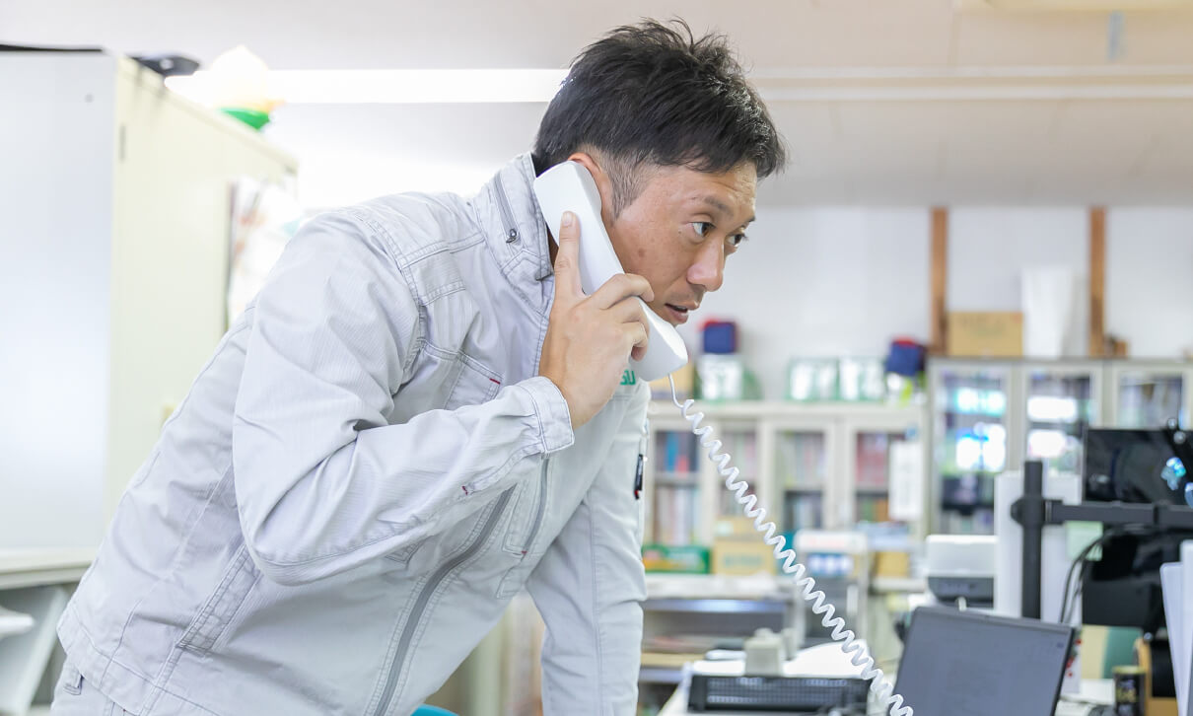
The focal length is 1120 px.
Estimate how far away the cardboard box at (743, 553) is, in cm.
653.9
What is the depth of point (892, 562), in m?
6.684
